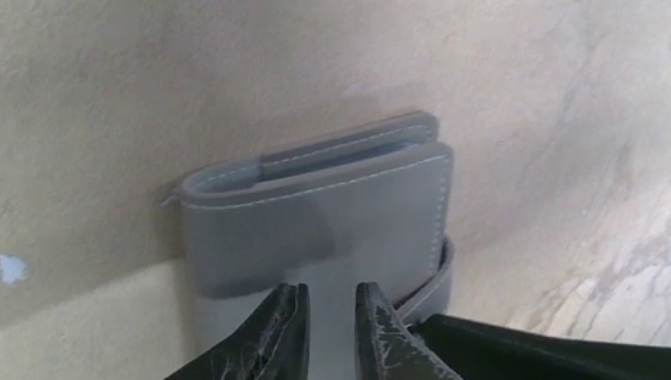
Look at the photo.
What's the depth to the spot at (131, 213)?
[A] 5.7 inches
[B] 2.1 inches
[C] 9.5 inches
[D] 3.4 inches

A

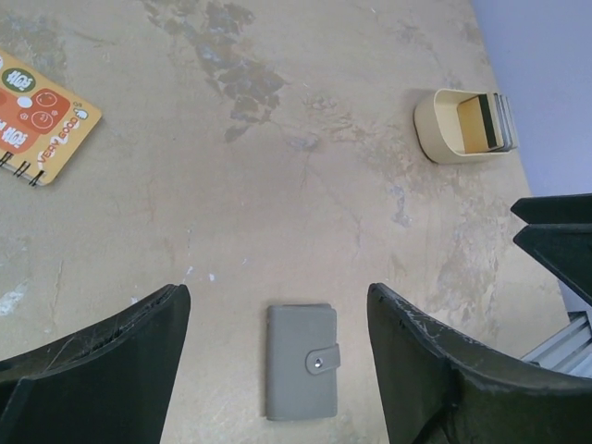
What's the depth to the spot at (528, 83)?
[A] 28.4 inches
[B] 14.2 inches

A

